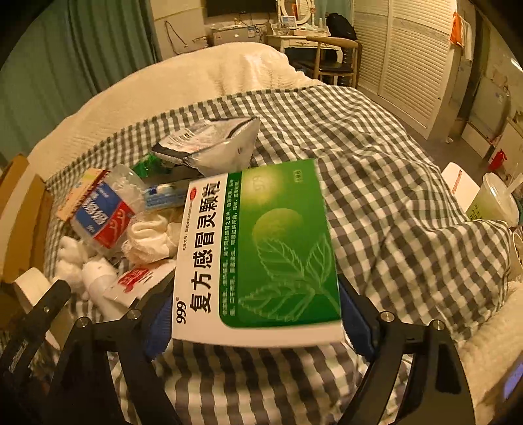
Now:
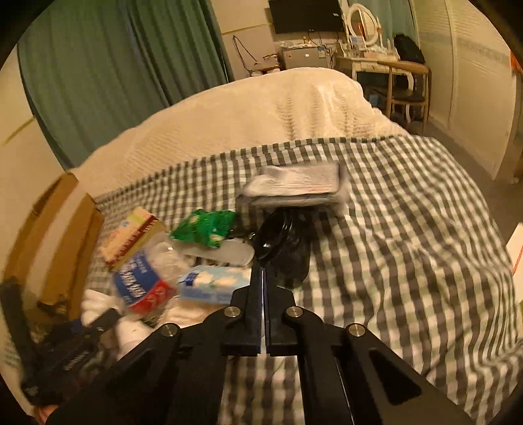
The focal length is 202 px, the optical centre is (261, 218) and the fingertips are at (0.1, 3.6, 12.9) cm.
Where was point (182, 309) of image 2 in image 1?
[145, 221]
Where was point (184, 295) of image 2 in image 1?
[149, 204]
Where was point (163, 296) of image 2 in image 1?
[124, 221]
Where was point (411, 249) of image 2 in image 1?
[335, 151]
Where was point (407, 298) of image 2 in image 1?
[341, 184]
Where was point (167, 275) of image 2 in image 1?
[128, 197]
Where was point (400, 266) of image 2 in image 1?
[328, 163]
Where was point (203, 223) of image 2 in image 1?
[153, 159]
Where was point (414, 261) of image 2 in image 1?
[340, 158]
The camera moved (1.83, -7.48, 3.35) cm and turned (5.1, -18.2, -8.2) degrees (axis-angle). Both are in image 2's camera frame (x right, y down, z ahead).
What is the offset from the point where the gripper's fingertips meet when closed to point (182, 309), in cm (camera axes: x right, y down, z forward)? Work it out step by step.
Match in image 1: (145, 221)
Lens distortion: too large to triangulate
Depth: about 15.9 cm
Right of the camera: about -7.1 cm
Down from the camera: about 8.2 cm
From the fingertips = (right, down, depth) - fingertips = (-7.1, 8.2, 15.9) - (0.1, 3.6, 12.9) = (-7.2, 4.6, 3.0) cm
Between the fingers? no
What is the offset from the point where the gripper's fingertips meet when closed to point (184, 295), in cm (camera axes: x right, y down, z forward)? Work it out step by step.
Match in image 1: (149, 204)
Lens distortion: too large to triangulate
Depth: about 15.2 cm
Right of the camera: about -6.4 cm
Down from the camera: about 6.4 cm
From the fingertips = (right, down, depth) - fingertips = (-6.4, 6.4, 15.2) - (0.1, 3.6, 12.9) = (-6.5, 2.8, 2.3) cm
Between the fingers? no
